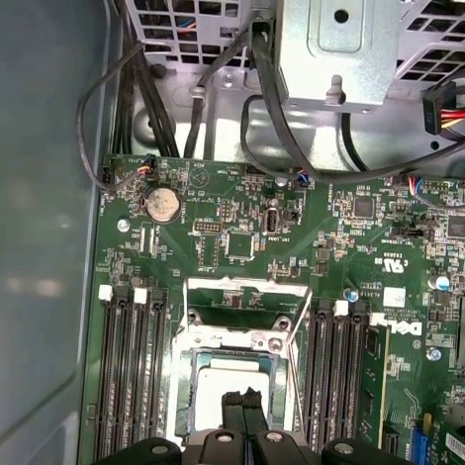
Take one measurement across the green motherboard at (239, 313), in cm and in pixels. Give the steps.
Physical size ≈ 22.5 cm
Endpoints: (90, 311), (460, 318)
Size in the image = √((460 − 90)² + (318 − 311)²) = 370 px
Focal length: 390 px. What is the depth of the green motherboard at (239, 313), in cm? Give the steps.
Distance = focal length × physical size ÷ size in the image = 390 × 22.5 ÷ 370 = 23.7 cm
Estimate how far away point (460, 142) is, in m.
0.220
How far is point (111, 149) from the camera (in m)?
0.253
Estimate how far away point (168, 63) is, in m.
0.251
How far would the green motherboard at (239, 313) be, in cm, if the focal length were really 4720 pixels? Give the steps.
Distance = focal length × physical size ÷ size in the image = 4720 × 22.5 ÷ 370 = 287.0 cm
